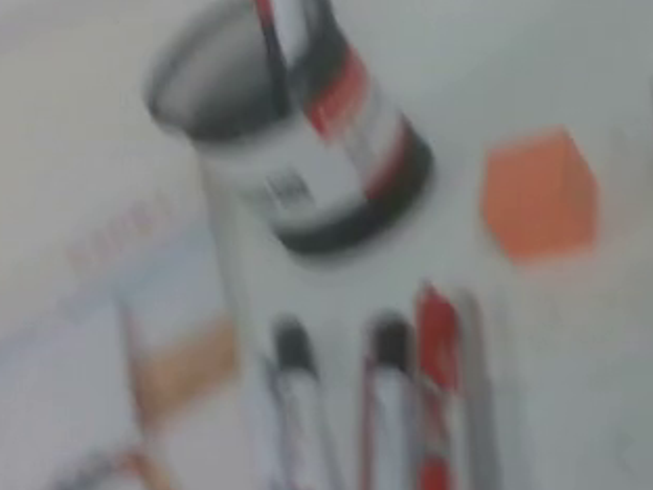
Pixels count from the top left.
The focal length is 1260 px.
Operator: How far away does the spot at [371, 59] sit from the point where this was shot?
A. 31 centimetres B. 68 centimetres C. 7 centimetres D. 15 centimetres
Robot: B. 68 centimetres
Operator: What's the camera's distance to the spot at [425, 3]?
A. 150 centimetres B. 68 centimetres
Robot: B. 68 centimetres
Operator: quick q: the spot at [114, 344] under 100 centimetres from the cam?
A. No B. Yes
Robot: B. Yes
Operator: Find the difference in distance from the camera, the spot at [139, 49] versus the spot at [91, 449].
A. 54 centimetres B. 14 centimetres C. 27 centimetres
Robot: C. 27 centimetres
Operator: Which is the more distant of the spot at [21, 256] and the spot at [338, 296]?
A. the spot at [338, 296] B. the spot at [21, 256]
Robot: B. the spot at [21, 256]
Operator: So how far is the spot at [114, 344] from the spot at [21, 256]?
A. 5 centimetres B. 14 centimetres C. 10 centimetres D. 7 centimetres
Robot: B. 14 centimetres
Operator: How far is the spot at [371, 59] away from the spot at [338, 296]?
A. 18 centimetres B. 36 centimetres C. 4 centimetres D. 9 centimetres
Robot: A. 18 centimetres
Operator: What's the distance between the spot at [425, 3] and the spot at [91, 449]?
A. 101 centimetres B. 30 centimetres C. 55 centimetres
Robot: B. 30 centimetres
